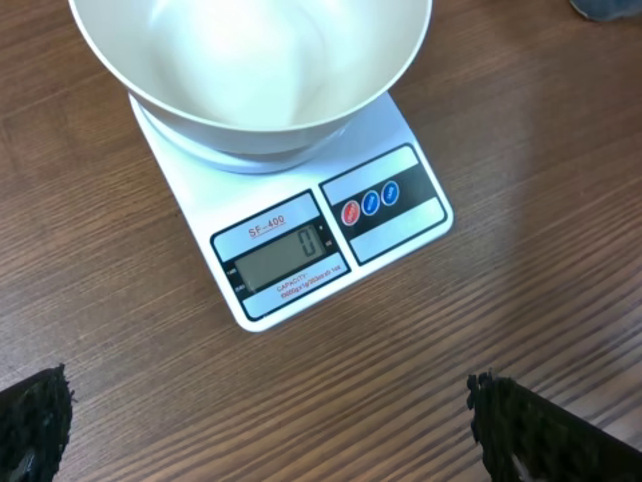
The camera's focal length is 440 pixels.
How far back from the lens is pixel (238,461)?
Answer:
9.6 inches
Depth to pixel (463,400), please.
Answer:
10.9 inches
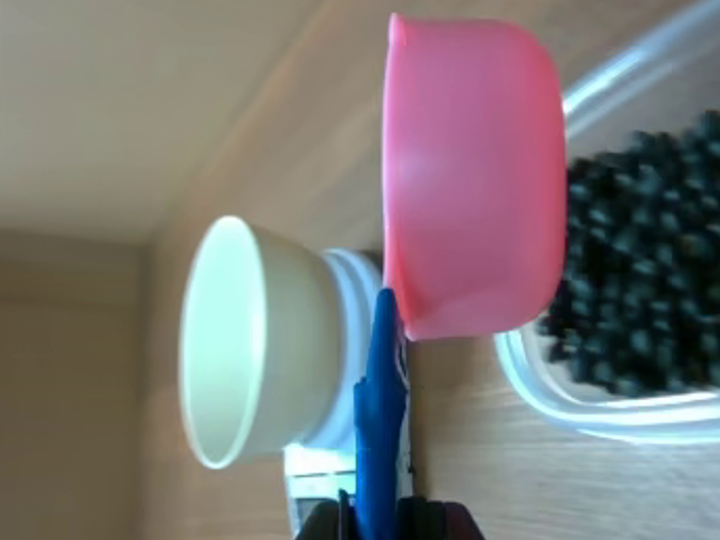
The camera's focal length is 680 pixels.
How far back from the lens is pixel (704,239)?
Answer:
8.5 inches
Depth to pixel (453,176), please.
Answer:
4.8 inches
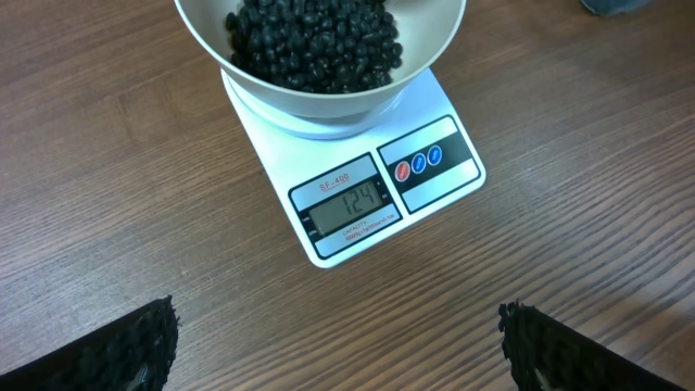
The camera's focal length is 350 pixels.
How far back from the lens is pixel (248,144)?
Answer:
10.8 inches
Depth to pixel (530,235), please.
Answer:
11.2 inches
